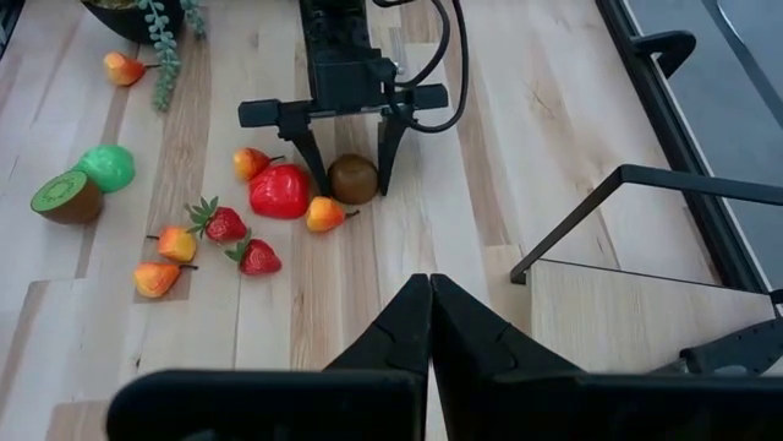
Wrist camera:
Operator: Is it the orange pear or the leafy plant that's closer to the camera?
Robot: The orange pear
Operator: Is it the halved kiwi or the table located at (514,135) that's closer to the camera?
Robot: The halved kiwi
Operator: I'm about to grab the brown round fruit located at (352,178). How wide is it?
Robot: ~4.5 centimeters
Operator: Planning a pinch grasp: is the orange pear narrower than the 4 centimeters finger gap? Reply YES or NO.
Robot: YES
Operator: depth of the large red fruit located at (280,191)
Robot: ~36.6 centimeters
